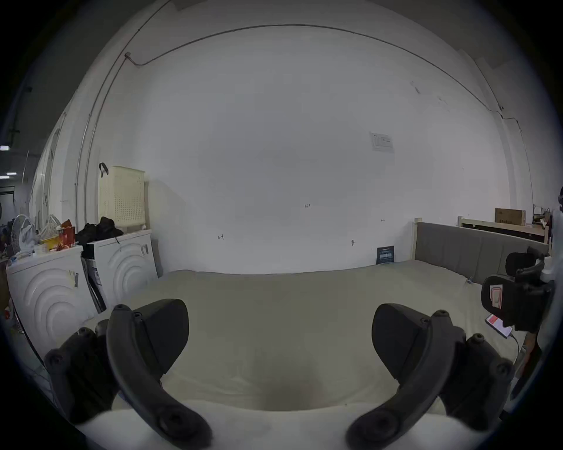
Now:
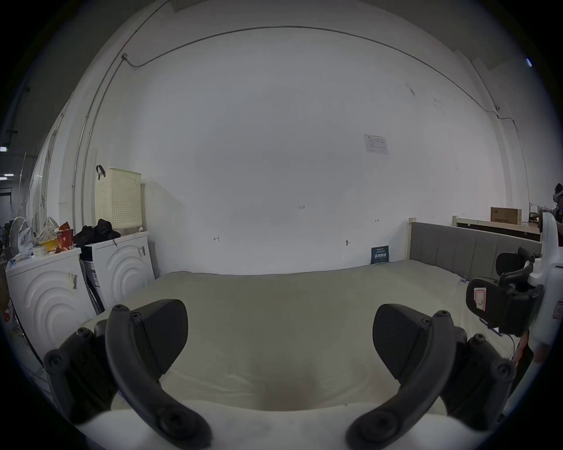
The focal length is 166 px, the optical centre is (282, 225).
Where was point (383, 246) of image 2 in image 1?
[388, 246]
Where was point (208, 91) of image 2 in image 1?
[212, 89]
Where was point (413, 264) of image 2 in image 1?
[419, 264]
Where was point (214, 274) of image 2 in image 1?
[218, 273]
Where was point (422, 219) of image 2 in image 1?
[428, 219]
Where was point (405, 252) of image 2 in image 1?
[411, 252]
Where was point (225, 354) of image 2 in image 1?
[228, 356]
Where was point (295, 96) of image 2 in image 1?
[300, 94]
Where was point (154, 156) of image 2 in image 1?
[158, 154]
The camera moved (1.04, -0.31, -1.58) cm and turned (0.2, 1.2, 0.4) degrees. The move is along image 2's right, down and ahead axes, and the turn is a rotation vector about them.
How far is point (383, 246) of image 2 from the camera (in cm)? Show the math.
Same point in image 1: (388, 246)
Lens distortion: too large to triangulate
Estimated depth ≈ 119.9 cm
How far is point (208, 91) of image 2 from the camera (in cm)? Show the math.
Same point in image 1: (212, 89)
Lens distortion: too large to triangulate
Estimated depth ≈ 104.7 cm
